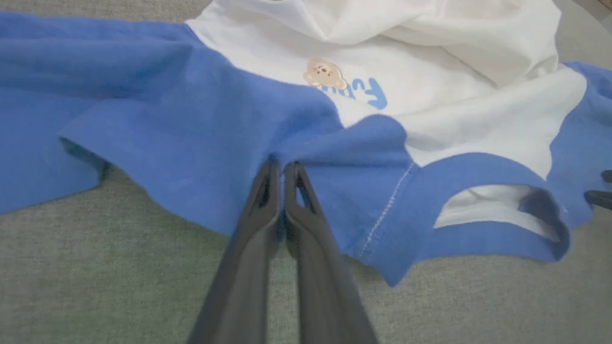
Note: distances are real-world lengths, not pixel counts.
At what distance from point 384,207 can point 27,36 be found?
0.590 ft

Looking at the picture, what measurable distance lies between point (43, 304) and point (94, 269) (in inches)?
0.80

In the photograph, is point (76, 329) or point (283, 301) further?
point (283, 301)

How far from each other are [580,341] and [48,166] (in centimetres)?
31.4

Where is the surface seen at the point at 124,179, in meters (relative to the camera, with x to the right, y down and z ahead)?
(-0.080, 0.003, 0.122)

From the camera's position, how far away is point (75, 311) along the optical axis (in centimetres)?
10.4

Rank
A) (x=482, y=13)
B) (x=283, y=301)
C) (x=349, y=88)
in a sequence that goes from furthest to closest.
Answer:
(x=482, y=13) > (x=349, y=88) > (x=283, y=301)

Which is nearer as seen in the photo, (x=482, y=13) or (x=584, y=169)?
(x=482, y=13)

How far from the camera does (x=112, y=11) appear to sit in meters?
0.144

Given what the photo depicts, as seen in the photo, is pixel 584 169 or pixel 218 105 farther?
pixel 584 169

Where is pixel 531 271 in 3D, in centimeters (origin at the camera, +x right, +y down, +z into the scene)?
(13.9, 6.2, 19.8)

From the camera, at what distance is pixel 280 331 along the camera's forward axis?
132mm

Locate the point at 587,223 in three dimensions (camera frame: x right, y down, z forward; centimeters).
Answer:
(21.2, 3.9, 23.8)

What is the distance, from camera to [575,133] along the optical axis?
26.4 cm

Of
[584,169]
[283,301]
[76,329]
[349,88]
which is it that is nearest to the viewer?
[76,329]

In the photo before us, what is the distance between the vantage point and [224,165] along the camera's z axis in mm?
111

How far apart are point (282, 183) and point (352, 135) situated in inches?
1.60

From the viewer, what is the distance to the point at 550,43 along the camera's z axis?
0.232 metres

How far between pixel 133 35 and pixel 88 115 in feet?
0.166

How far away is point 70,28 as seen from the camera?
123 mm

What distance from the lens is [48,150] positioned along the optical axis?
0.112m

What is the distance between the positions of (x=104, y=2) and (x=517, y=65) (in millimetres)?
274

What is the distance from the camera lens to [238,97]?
0.367 feet
